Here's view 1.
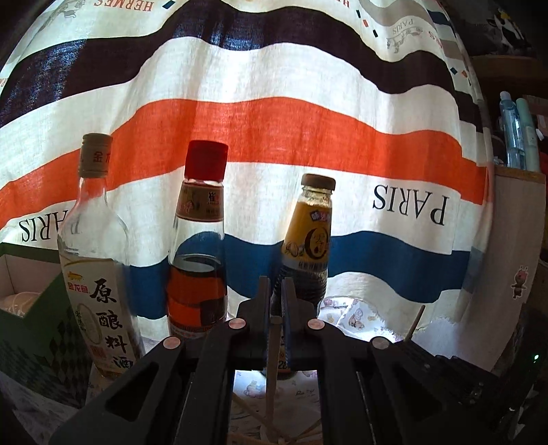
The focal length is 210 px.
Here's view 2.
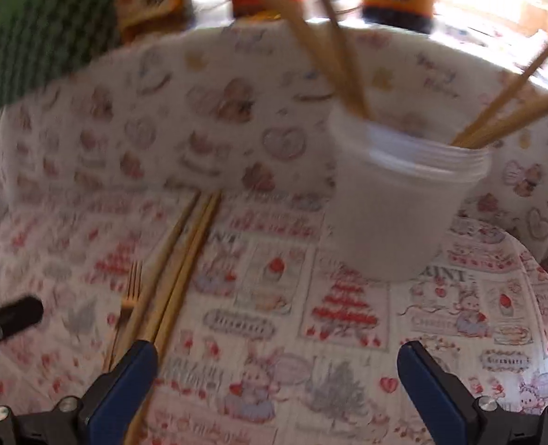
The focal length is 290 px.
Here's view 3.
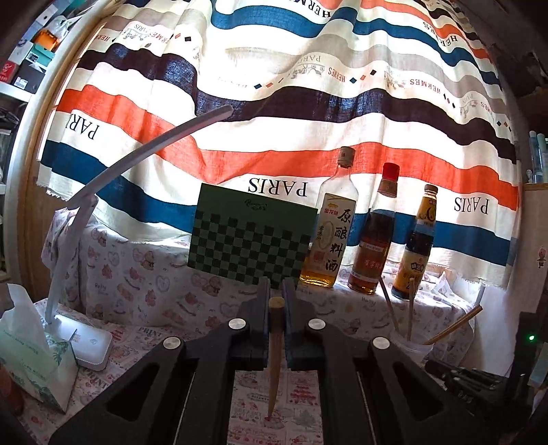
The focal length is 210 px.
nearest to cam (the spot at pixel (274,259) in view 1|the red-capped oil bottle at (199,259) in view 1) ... red-capped oil bottle at (199,259) in view 1
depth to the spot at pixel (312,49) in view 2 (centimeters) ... 11.6
